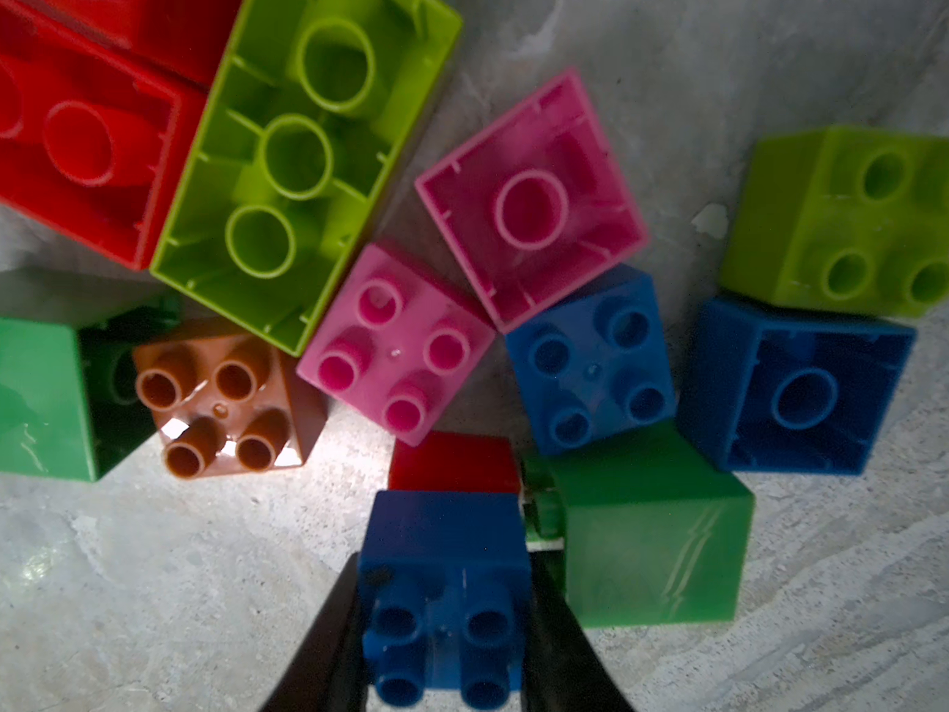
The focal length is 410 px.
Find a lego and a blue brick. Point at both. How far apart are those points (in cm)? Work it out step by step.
Lego: at (528, 198), depth ≈ 8.2 cm
Blue brick: at (793, 377), depth ≈ 8.6 cm
Offset across the image ≈ 6.6 cm
Depth offset = 8.6 - 8.2 = 0.4 cm
Distance = sqrt(offset across the image^2 + depth offset^2) = sqrt(6.6^2 + 0.4^2) = 6.6 cm
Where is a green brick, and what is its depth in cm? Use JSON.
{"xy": [2, 353], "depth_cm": 7.6}
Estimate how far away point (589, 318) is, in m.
0.086
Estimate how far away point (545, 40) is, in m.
0.089
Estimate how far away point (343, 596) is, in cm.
7.9
